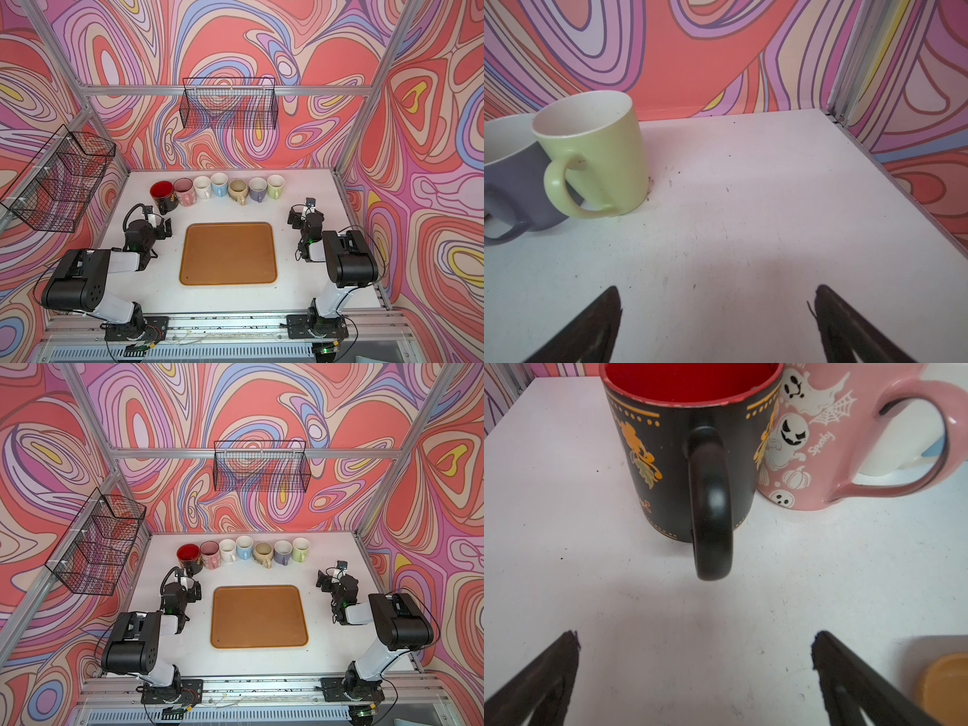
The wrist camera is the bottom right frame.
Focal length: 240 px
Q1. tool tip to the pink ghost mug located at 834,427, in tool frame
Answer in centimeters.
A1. The fingertips will meet the pink ghost mug located at 834,427 after a gripper-frame move of 8.3 cm right, 6.4 cm up and 8.7 cm forward.

